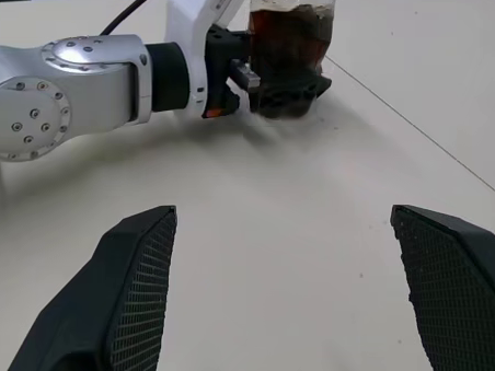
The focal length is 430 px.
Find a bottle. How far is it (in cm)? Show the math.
Pixel: (291, 19)
Edge pixels: (250, 14), (333, 19)
Size in the image = √((333 − 250)² + (19 − 14)²) = 83 px
True size ≈ 6.4 cm
Depth = focal length × true size ÷ size in the image = 430 × 6.4 ÷ 83 = 33.2 cm
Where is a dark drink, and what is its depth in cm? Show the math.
Pixel: (291, 41)
Edge pixels: (291, 10), (291, 117)
Size in the image = 117 − 10 = 107 px
True size ≈ 8.8 cm
Depth = focal length × true size ÷ size in the image = 430 × 8.8 ÷ 107 = 35.4 cm
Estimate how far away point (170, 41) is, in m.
0.311
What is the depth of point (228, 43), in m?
0.312
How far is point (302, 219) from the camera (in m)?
0.288
